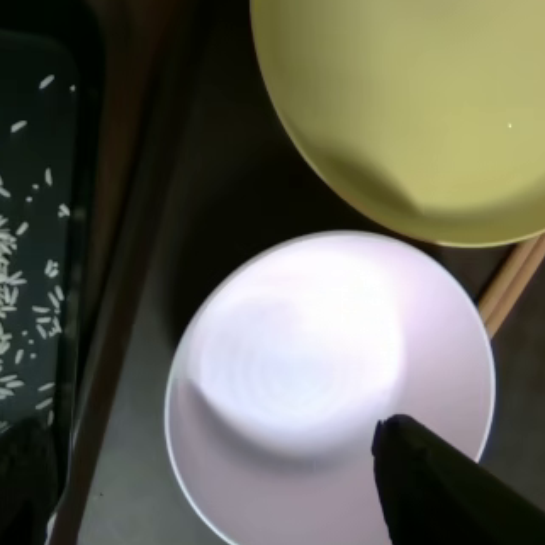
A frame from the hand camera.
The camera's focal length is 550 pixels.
lateral/vertical alignment correction for the plate near (469, 61)
Answer in centimetres. Answer: right: 11.1 cm, up: 4.1 cm
lateral/vertical alignment correction for the black tray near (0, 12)
Answer in centimetres. Answer: left: 7.6 cm, up: 6.2 cm
how much distance between gripper fingers and the chopstick
Answer in centimetres. Answer: 20.4 cm
what is distance of the black tray to the camera
Answer in centimetres. Answer: 20.0 cm
What is the remaining forward travel for the fingers to reach the plate near (469, 61)? Answer in centimetres. Answer: 17.7 cm
